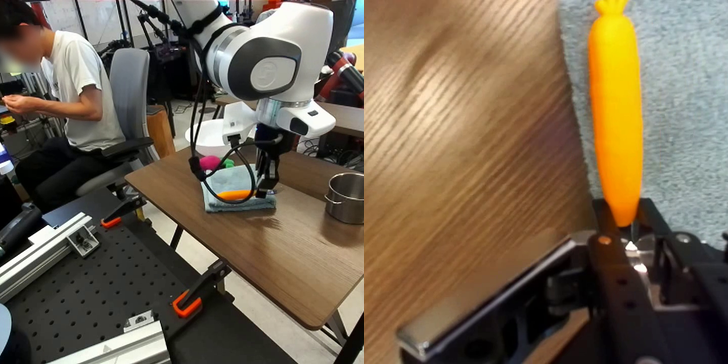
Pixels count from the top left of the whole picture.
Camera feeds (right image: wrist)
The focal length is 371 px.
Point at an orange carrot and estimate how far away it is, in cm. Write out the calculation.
Location: (617, 116)
Endpoints: (592, 114), (641, 112)
Size in pixels = sqrt((641 - 592)^2 + (114 - 112)^2) = 49 px
Actual size: about 2.1 cm
Depth = focal length * actual size / size in pixels = 371 * 2.1 / 49 = 15.9 cm
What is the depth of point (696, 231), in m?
0.193
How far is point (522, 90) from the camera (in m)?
0.195
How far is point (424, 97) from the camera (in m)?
0.193
